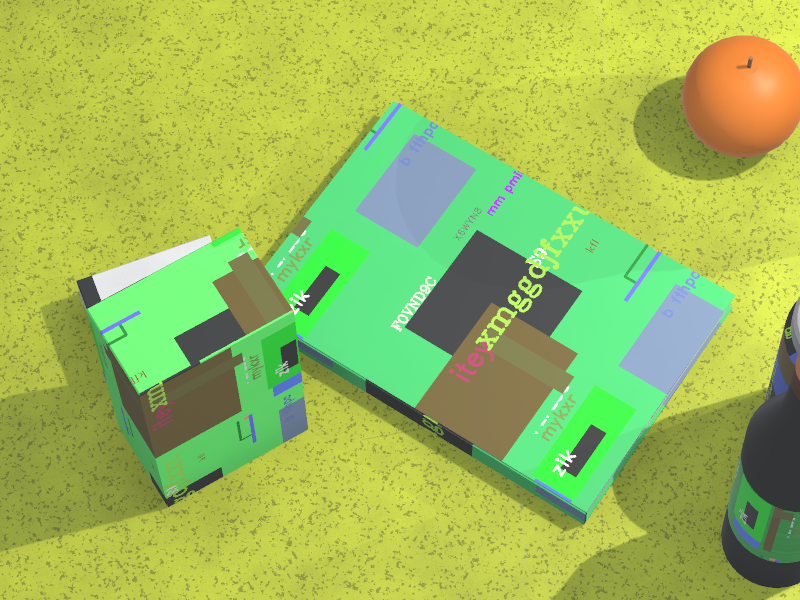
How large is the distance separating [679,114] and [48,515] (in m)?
0.460

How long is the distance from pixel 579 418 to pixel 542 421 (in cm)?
2.2

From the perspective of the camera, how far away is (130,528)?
1500mm

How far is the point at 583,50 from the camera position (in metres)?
1.639

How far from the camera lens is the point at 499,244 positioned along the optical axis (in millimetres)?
1559

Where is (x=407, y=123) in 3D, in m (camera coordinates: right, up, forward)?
(0.005, 0.108, 1.598)

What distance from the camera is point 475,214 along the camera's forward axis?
5.146ft

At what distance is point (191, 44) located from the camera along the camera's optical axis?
1.646m

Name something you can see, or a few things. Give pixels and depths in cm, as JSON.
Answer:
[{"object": "book", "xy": [493, 309], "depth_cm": 154.0}]

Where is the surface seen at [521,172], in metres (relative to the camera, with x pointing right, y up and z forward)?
(0.075, 0.078, 1.601)

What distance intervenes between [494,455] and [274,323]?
7.20 inches

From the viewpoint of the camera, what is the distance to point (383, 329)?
1.535 m

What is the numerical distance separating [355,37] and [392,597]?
0.375 metres

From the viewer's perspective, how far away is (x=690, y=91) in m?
1.567

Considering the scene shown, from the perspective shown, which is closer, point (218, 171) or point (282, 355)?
point (282, 355)

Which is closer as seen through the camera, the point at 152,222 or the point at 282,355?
the point at 282,355

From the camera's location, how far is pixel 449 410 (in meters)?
1.511

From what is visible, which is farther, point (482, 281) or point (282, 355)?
point (482, 281)
